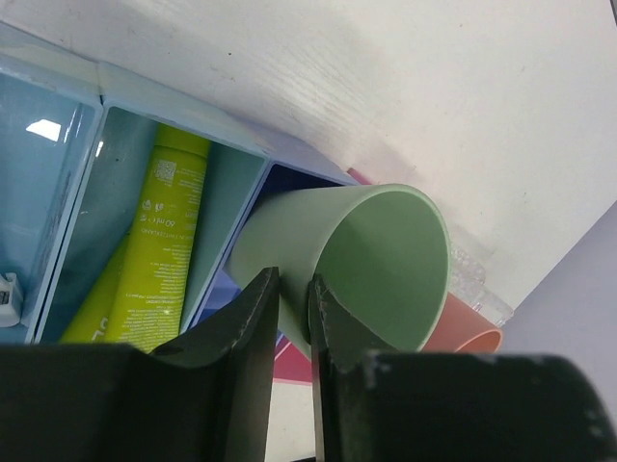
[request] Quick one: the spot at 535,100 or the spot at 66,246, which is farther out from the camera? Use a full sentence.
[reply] Of the spot at 66,246 and the spot at 535,100, the one sitting further away is the spot at 535,100.
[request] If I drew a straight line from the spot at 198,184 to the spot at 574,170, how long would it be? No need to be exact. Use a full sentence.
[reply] distance from the spot at 198,184 to the spot at 574,170 is roughly 50 centimetres
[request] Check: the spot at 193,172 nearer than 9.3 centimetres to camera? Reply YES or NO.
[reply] NO.
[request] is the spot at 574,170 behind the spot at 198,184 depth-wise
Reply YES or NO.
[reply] YES.
